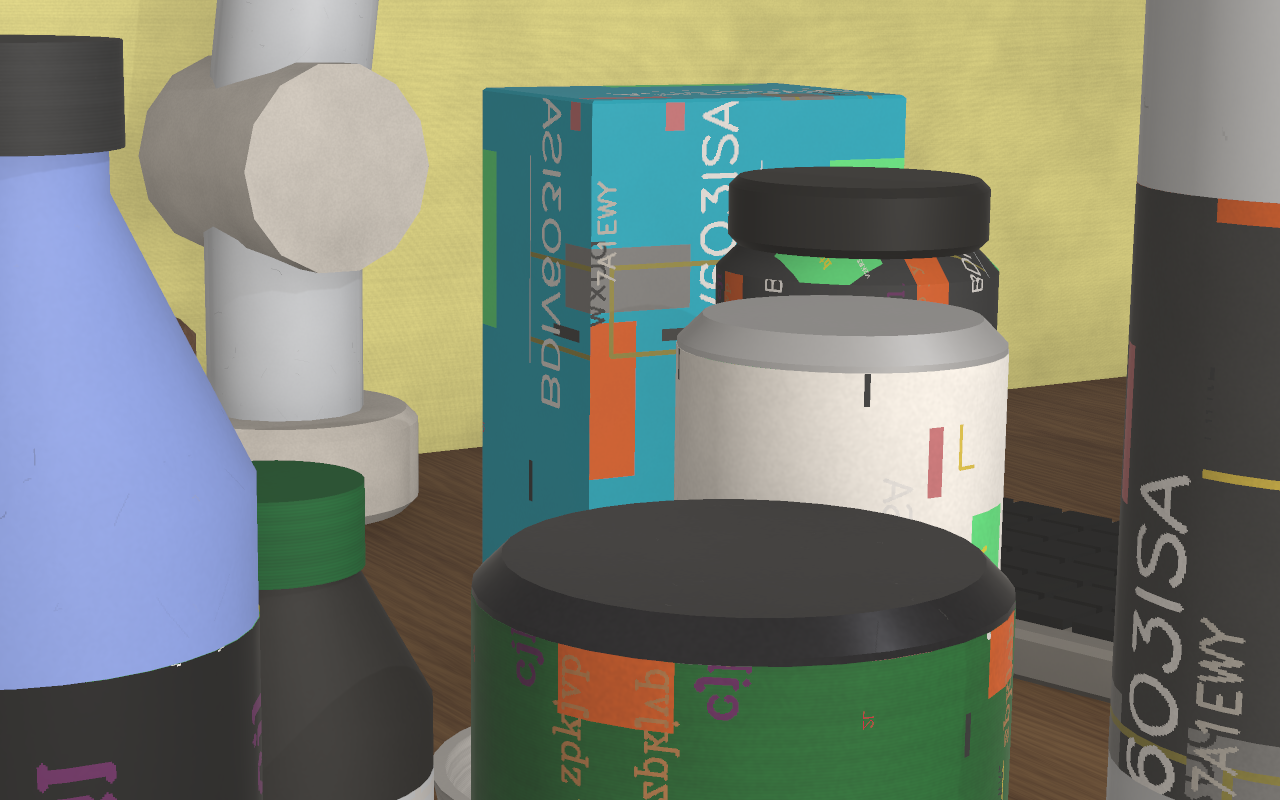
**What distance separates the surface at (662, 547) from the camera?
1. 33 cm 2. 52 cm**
1

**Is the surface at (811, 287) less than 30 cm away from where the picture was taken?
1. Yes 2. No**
2

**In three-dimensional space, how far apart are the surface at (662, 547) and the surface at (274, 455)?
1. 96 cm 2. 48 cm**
2

